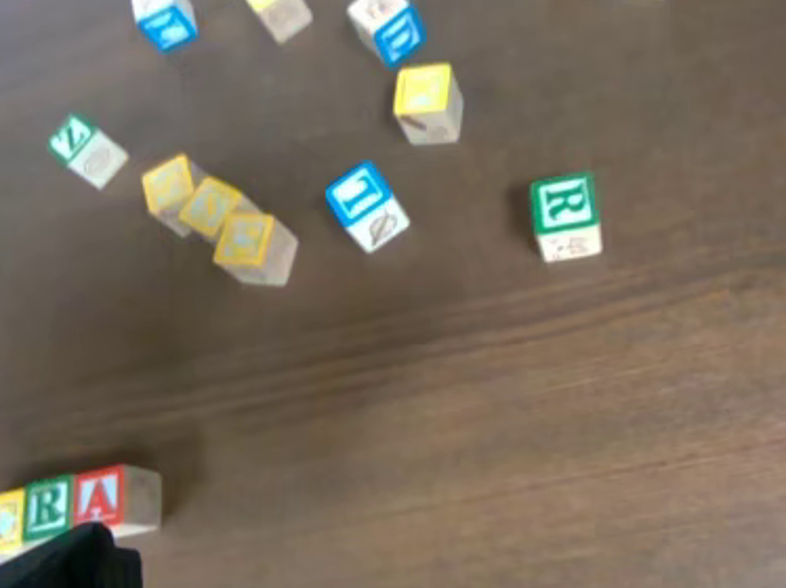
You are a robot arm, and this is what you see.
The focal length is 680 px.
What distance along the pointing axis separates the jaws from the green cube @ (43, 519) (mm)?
198

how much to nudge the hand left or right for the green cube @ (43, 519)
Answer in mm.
left: 212

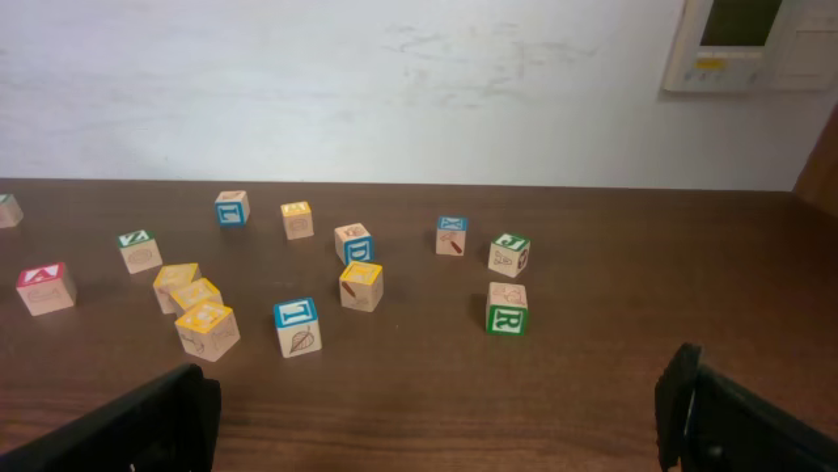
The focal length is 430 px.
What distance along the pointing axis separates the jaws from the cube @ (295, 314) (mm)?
197

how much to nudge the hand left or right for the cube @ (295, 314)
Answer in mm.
left: 93

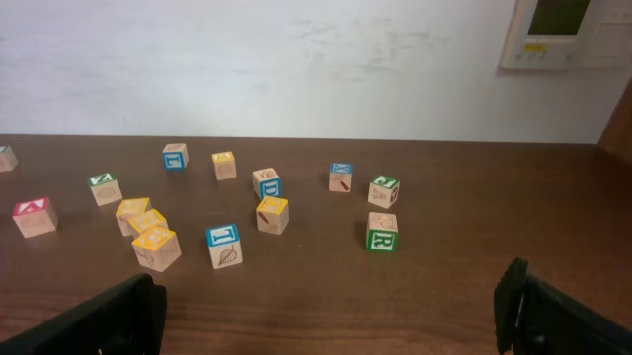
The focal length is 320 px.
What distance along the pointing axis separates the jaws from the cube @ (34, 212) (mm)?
234

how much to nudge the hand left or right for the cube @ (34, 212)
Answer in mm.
left: 316

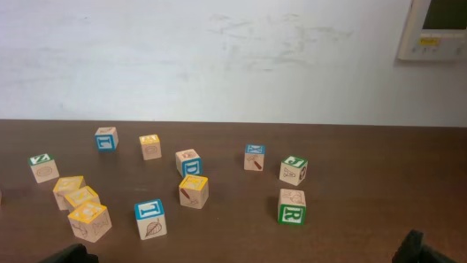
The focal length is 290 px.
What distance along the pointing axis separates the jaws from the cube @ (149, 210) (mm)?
197

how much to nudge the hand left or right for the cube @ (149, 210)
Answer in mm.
left: 93

